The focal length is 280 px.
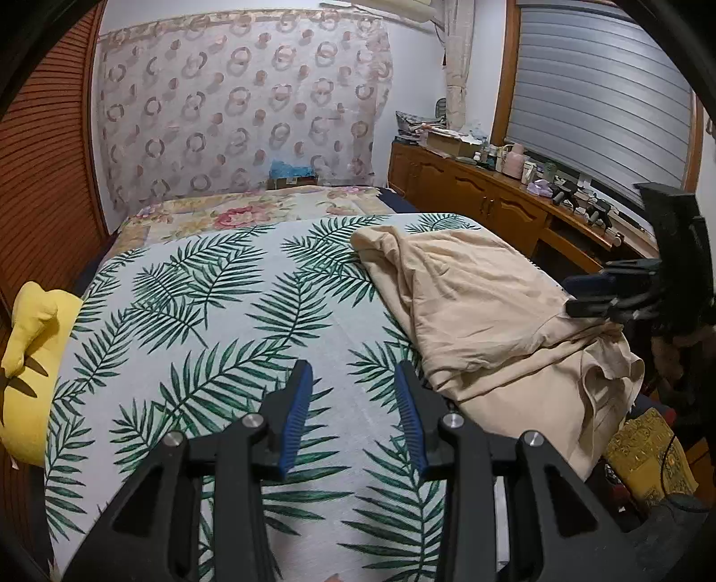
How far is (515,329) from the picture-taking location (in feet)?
0.752

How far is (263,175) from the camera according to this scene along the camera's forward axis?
1.894 metres

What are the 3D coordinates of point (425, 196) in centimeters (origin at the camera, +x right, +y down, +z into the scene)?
(54.1, -77.3, 196.2)

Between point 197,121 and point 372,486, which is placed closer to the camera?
point 372,486

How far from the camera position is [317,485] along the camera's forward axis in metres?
0.139

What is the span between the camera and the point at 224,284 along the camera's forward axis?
0.278 metres

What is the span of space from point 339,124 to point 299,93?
1.360 ft

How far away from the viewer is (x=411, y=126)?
6.270 feet

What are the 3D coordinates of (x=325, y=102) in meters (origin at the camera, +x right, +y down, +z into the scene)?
(-0.230, -1.490, 1.710)

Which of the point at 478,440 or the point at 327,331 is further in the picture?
the point at 327,331

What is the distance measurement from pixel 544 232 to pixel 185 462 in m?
1.522

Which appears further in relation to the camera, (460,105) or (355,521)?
(460,105)

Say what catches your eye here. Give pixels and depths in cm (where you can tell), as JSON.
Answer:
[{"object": "yellow cushion", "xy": [31, 340]}, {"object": "wooden cabinet", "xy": [483, 202], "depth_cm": 145.4}, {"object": "yellow patterned cloth", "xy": [645, 452]}, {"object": "beige garment", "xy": [470, 305], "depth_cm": 26.2}, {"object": "bare palm-leaf sheet", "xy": [202, 314], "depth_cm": 23.9}]

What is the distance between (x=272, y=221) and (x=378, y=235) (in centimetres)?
88.0

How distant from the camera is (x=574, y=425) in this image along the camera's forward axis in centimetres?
14.5

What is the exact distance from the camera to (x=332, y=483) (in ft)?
0.462

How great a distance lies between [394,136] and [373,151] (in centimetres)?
25.4

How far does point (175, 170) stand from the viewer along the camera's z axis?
1.548 metres
